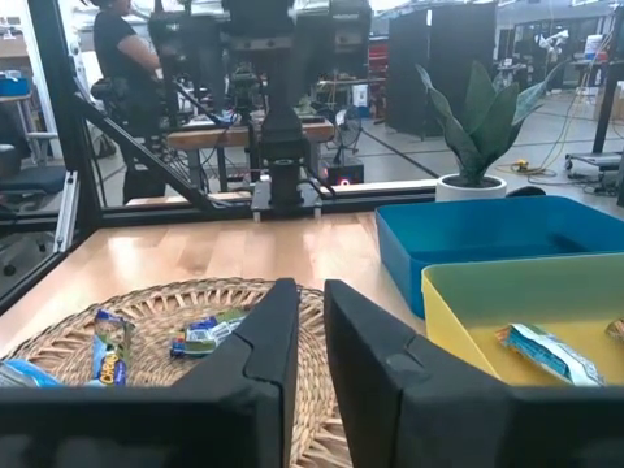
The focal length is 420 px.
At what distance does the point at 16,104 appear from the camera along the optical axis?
10.283 feet

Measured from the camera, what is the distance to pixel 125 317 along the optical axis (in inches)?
17.57

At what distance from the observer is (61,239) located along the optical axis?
654mm

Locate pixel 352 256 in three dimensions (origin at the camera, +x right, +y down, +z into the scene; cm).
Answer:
(5.6, 3.2, 59.7)

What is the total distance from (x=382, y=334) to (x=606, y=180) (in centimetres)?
443.8

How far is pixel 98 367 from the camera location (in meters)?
0.343

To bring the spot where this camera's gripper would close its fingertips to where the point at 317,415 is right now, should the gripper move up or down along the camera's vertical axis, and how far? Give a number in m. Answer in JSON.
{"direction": "down", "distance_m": 0.119}

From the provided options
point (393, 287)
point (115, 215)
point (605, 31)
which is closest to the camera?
point (393, 287)

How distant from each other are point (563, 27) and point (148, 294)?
4.910 m

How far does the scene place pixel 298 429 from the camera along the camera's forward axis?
302 mm

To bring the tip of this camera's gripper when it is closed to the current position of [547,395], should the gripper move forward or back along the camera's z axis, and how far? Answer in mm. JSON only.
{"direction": "back", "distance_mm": 74}

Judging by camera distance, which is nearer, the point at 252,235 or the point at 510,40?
the point at 252,235

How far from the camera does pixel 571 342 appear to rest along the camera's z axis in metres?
0.398

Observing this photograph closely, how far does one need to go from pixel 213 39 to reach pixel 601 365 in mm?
435

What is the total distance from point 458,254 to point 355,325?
0.541m

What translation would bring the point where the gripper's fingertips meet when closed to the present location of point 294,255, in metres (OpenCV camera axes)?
(-0.028, 0.013, 0.500)

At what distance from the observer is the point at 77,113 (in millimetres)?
684

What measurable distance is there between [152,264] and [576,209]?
580mm

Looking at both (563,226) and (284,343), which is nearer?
(284,343)

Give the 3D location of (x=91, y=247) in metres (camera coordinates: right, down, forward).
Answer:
(-0.370, 0.023, 0.665)

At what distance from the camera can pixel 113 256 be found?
62.7 cm

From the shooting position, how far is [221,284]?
20.38 inches

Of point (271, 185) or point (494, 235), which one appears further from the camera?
point (271, 185)

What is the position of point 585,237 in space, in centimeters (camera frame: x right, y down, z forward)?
(33.8, 0.4, 54.4)

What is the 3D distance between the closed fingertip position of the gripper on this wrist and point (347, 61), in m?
0.322

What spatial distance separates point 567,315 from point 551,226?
0.666 ft

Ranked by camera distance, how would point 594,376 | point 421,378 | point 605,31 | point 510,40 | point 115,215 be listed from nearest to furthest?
point 421,378
point 594,376
point 115,215
point 605,31
point 510,40
